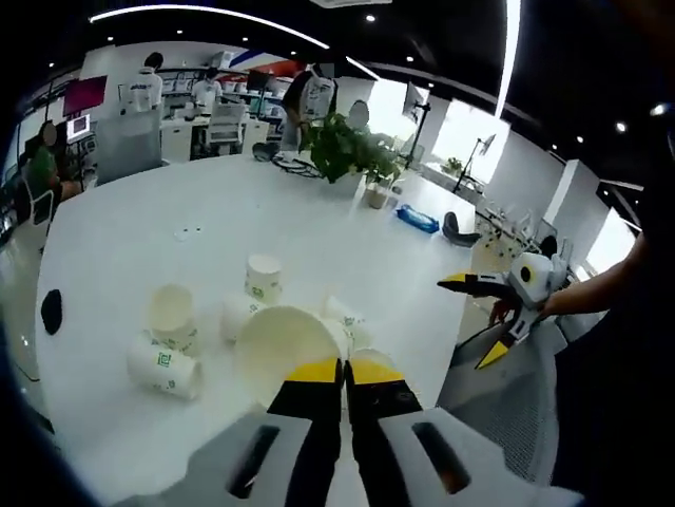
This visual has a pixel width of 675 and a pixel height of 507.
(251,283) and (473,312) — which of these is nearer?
(251,283)

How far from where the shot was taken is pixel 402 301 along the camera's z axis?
45.7cm

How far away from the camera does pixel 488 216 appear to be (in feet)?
13.25

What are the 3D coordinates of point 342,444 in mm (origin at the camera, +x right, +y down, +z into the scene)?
(-1, 240, 204)

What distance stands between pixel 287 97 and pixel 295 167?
94.5 centimetres

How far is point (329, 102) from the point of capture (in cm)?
151.3

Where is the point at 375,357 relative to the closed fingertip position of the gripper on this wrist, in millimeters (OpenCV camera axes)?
(40, 69, 109)

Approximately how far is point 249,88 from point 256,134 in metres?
1.23

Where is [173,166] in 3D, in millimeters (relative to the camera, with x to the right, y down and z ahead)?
(-753, -384, 725)

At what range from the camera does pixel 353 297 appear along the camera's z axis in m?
0.43

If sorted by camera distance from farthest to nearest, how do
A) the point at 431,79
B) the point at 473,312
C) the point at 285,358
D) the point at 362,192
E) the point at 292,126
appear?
the point at 431,79 → the point at 473,312 → the point at 292,126 → the point at 362,192 → the point at 285,358

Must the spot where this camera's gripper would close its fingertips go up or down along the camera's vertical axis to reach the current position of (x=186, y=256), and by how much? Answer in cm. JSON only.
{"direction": "up", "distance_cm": 4.4}

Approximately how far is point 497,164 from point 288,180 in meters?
5.47

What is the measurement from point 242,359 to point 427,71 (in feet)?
18.75

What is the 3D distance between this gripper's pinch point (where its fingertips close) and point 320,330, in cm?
1.6

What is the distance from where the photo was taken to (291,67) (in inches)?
177.85

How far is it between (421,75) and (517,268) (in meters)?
5.72

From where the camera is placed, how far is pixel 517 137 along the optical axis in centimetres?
361.2

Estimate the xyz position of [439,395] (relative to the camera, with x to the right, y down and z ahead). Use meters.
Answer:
(0.159, 0.235, 0.288)

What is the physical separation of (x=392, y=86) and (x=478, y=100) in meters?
2.37

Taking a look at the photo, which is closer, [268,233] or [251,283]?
[251,283]

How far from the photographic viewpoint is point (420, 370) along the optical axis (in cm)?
32.5

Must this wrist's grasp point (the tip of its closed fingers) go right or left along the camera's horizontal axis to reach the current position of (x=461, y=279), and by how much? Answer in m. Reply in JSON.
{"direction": "right", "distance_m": 0.199}

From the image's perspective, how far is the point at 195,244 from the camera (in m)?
0.41

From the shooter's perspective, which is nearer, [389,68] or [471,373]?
[471,373]

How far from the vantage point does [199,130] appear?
2.15m

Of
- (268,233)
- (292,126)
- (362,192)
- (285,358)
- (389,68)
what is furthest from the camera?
(389,68)
